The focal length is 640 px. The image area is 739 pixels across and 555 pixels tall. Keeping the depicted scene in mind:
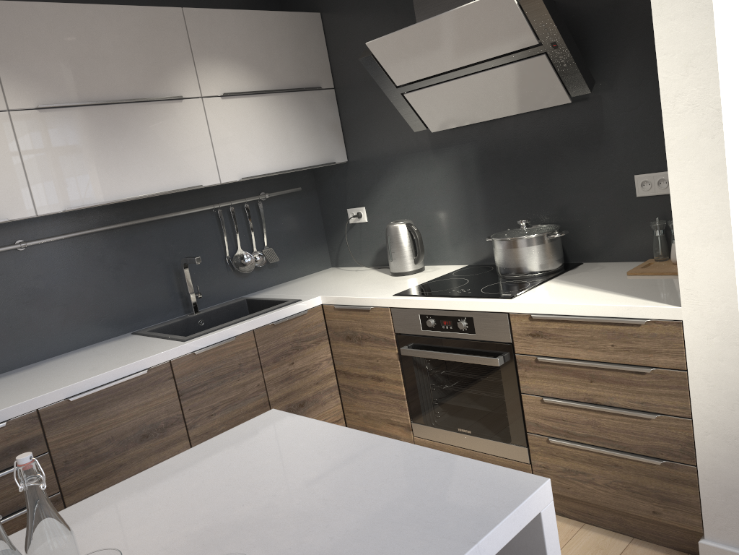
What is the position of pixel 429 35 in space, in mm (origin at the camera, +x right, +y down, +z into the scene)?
(234, -954, 2520)

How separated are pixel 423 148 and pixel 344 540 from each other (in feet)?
7.91

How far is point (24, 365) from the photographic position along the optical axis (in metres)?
2.71

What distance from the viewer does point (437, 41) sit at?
2530 mm

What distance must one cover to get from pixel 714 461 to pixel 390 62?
6.33 feet

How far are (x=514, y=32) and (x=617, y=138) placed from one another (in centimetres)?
57

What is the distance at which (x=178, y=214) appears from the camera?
10.3ft

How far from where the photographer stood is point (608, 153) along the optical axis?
2.51m

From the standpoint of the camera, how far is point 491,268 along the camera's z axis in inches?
115

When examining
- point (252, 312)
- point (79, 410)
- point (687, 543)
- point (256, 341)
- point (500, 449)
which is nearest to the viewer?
point (687, 543)

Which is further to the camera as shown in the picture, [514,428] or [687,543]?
[514,428]

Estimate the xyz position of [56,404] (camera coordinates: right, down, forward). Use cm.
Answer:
(-109, 44, 223)

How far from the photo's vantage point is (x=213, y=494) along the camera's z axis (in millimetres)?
1240

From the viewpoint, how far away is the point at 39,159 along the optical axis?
8.05 ft

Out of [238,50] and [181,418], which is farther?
[238,50]

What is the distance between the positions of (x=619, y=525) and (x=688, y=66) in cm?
153

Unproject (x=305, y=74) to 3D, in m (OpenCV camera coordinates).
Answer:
(-0.33, -1.06, 3.35)

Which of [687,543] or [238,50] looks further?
[238,50]

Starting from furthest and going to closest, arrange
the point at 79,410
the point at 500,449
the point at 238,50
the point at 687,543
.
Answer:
the point at 238,50 > the point at 500,449 > the point at 79,410 > the point at 687,543

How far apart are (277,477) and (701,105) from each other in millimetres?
1423

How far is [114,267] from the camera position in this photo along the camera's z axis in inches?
117

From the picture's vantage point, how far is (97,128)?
8.55 ft

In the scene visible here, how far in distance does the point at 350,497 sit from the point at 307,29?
9.20 feet
